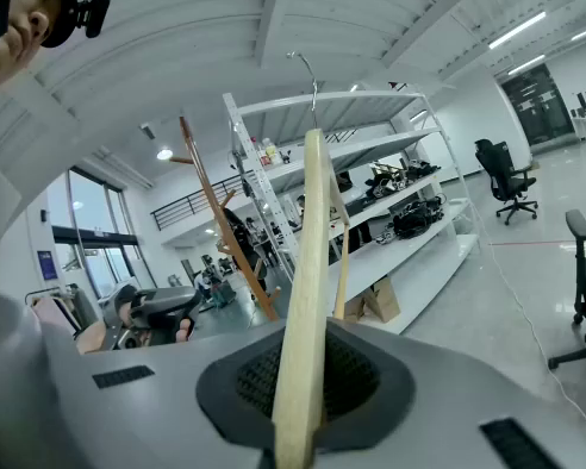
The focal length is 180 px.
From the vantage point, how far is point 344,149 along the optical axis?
1.001 metres

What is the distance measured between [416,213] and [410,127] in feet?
4.488

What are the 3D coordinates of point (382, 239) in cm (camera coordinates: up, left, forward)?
(-5.0, -75.4, 139.6)

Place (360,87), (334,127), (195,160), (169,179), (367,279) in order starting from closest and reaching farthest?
1. (195,160)
2. (367,279)
3. (334,127)
4. (360,87)
5. (169,179)

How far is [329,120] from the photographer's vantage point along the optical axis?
141.0 centimetres

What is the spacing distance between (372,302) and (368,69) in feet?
10.124

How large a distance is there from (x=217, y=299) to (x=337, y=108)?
351.2cm

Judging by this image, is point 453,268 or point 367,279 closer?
point 367,279

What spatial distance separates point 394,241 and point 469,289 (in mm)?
827

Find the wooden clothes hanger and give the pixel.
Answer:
(303, 274)

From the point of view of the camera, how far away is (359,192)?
129.3cm

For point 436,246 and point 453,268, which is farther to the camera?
point 436,246

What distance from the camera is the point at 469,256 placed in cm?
142.7

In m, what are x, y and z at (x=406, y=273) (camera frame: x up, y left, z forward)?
(-0.411, -1.157, 1.611)

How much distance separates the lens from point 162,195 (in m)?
5.189

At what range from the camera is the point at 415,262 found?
1.702m

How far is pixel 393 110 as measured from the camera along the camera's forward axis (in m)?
1.542

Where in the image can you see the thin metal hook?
[315, 86]

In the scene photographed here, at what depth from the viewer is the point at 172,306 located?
0.196 meters
